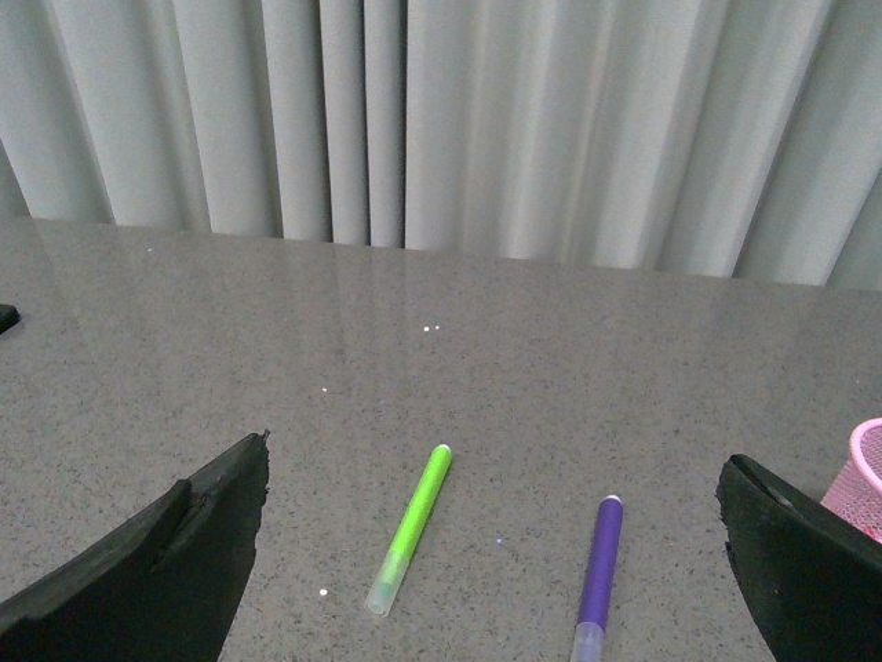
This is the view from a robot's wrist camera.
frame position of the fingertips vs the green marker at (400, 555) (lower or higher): higher
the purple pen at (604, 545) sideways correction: 9.5 cm right
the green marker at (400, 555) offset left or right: 3.3 cm left
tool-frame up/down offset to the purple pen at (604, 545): 21.6 cm down
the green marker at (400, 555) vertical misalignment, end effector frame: 21.4 cm down
